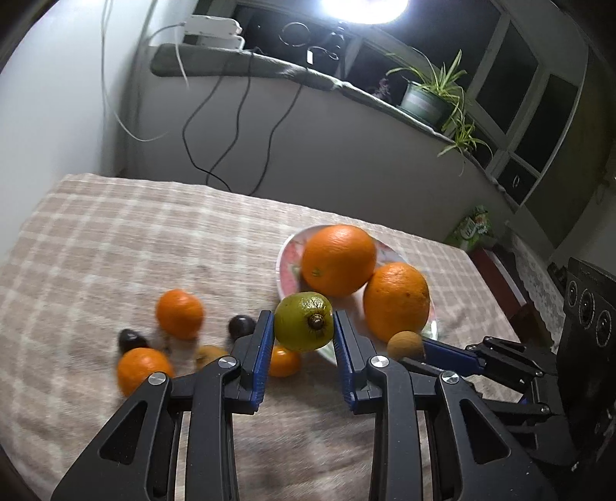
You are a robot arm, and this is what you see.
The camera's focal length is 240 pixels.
greater camera distance (pixel [389, 214], the green fruit at [304, 320]) = pixel [389, 214]
measured depth of pixel [228, 308] (centimetres) = 18.9
pixel [409, 322] camera distance (centimetres) = 17.6
pixel [389, 206] distance from viewpoint (centimetres) = 71.8
far object pixel [297, 73] vs pixel [219, 310] = pixel [297, 73]
distance from camera to pixel [198, 123] (centimetres) = 42.5
dist the green fruit at [304, 320] to pixel [389, 214] (centimetres) = 71.7
